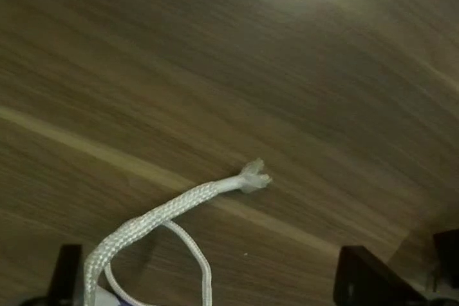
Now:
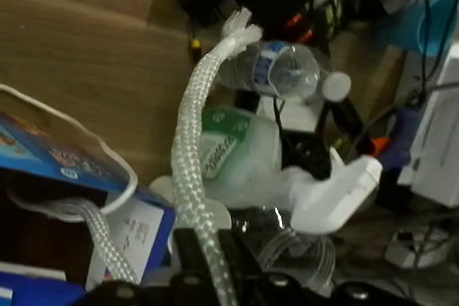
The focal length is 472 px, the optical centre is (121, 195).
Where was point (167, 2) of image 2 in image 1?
[417, 250]
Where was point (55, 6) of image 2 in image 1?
[290, 238]
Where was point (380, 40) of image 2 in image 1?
out of view
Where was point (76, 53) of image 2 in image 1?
[294, 289]
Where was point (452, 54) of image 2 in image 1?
out of view
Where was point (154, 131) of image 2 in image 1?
out of view
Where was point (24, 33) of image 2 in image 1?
[244, 261]
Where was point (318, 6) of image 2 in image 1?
out of view
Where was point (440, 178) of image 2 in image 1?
out of view
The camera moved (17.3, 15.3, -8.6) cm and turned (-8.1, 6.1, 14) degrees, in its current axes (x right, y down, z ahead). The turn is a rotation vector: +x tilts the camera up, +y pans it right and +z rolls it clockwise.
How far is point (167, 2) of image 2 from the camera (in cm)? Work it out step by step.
Same point in image 1: (417, 250)
Lens distortion: small
Corrected for the turn = (417, 250) rotated by (8.1, -6.1, -14) degrees = (349, 119)
Shift in x = 349 - 167 = 182 px
Pixels from centre = 349 - 121 = 228 px
Depth = (focal length × move right - pixels from centre × move ahead) / shift = (472 × 17.3 - 228 × (-8.6)) / 182 = (8165.6 - (-1960.8)) / 182 = 10126.4 / 182 = 55.6 cm
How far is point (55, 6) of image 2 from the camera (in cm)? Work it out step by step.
Same point in image 1: (290, 238)
Lens distortion: small
Corrected for the turn = (290, 238) rotated by (8.1, -6.1, -14) degrees = (233, 136)
Shift in x = 233 - 55 = 178 px
Pixels from centre = 233 - 121 = 112 px
Depth = (focal length × move right - pixels from centre × move ahead) / shift = (472 × 17.3 - 112 × (-8.6)) / 178 = (8165.6 - (-963.2)) / 178 = 9128.8 / 178 = 51.3 cm
